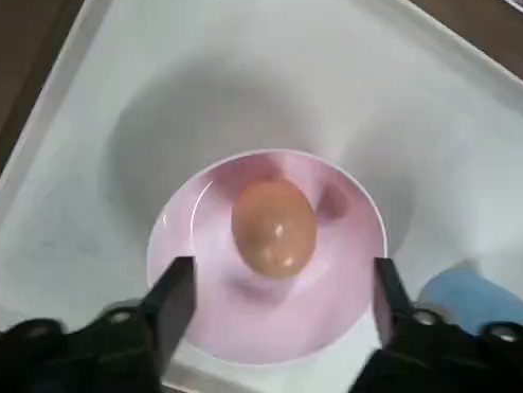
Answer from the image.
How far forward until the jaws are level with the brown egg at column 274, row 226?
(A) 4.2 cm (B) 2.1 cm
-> A
